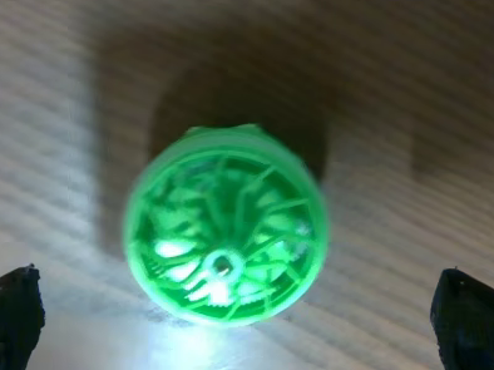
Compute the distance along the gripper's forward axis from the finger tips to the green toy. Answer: Approx. 0.8 cm
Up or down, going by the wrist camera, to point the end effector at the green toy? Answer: Up
